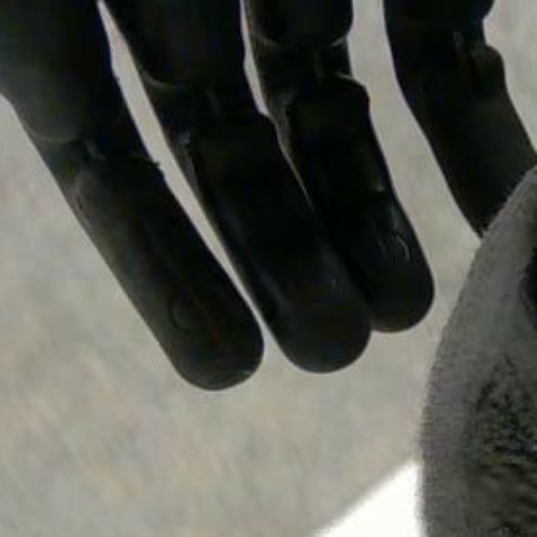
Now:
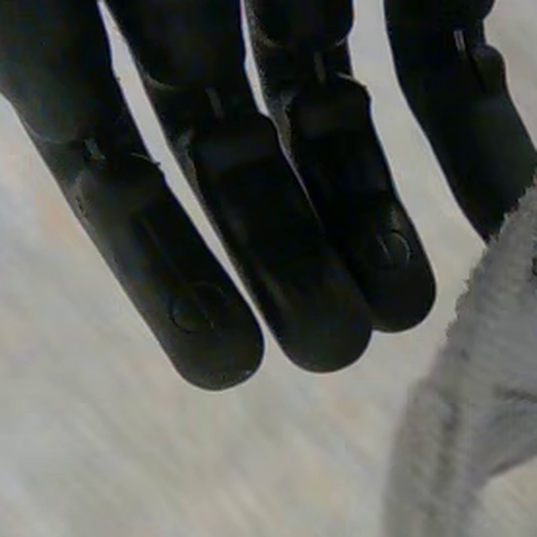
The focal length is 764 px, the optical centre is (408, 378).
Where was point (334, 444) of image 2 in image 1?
[124, 367]
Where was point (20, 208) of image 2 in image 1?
out of view
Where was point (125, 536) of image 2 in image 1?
out of view
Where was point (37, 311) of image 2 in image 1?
out of view
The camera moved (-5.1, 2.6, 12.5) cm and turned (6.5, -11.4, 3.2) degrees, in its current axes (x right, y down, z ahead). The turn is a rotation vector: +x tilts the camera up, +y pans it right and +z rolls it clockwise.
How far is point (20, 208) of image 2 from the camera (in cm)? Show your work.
In image 1: out of view, so can't triangulate
Estimated depth ~ 47.4 cm
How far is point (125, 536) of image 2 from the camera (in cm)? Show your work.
In image 1: out of view, so can't triangulate
Estimated depth ~ 47.4 cm
